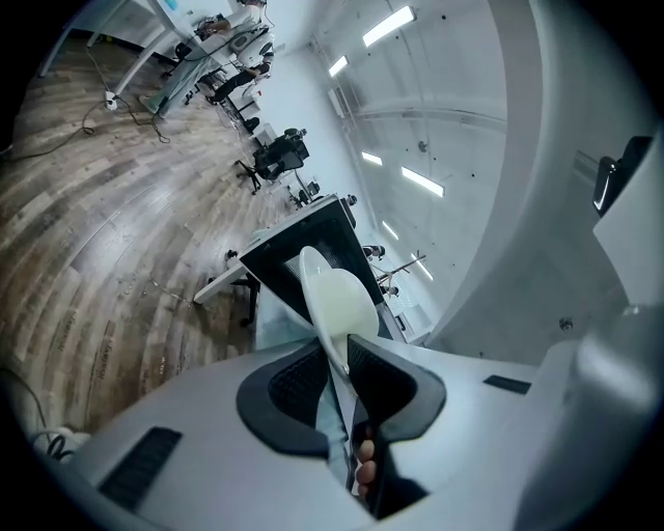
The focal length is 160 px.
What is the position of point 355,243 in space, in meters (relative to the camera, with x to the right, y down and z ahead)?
(0.047, -0.040, 0.344)

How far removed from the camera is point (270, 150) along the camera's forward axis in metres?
2.05

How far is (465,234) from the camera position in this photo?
282.6 centimetres

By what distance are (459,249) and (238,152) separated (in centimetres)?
528.4

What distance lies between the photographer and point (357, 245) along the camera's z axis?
0.35 metres

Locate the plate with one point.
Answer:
[335, 301]

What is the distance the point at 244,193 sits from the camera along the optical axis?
211.6 centimetres

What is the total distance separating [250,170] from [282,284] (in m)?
2.92

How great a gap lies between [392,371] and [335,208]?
278mm

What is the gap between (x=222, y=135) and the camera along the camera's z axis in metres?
2.03

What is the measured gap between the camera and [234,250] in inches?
56.18

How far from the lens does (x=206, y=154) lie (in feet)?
4.84

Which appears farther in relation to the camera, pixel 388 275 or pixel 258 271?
pixel 388 275

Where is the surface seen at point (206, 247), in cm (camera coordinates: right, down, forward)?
(-105.5, -11.3, 108.9)

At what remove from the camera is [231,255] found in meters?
1.32

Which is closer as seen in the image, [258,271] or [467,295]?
[258,271]

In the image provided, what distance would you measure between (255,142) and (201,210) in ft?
12.47

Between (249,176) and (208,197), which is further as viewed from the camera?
(249,176)
